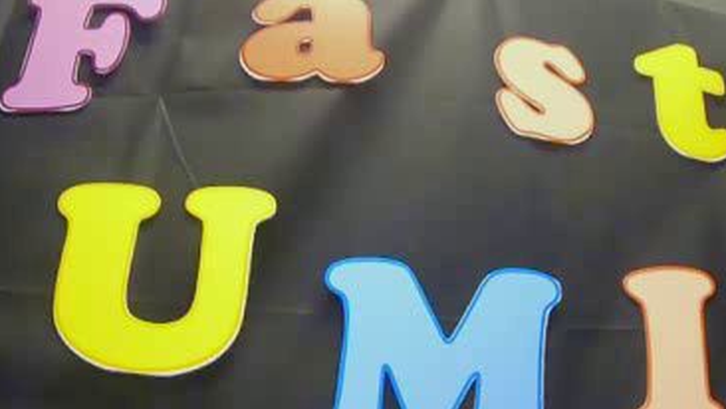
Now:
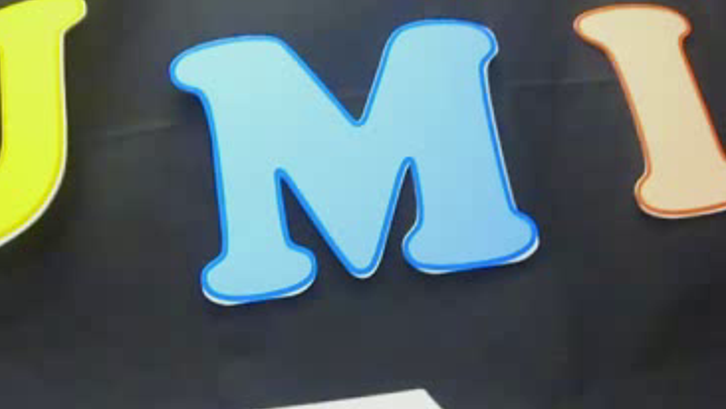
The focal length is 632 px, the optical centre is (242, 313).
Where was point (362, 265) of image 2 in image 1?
out of view
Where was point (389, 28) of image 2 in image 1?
[486, 271]
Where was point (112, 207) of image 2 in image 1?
[260, 363]
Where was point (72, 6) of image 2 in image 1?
[266, 203]
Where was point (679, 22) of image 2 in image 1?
[706, 285]
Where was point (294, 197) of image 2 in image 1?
[391, 386]
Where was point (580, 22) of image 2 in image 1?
[628, 280]
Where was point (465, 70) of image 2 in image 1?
[532, 313]
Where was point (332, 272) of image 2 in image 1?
out of view
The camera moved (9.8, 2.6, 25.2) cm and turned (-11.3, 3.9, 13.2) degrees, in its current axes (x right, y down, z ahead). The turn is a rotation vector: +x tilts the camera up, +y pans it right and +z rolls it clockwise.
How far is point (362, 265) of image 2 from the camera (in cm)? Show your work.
In image 1: out of view, so can't triangulate
Estimated depth ≈ 61.4 cm
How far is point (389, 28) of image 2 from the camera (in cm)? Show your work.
In image 1: (486, 271)
Lens distortion: too large to triangulate
Estimated depth ≈ 60.6 cm
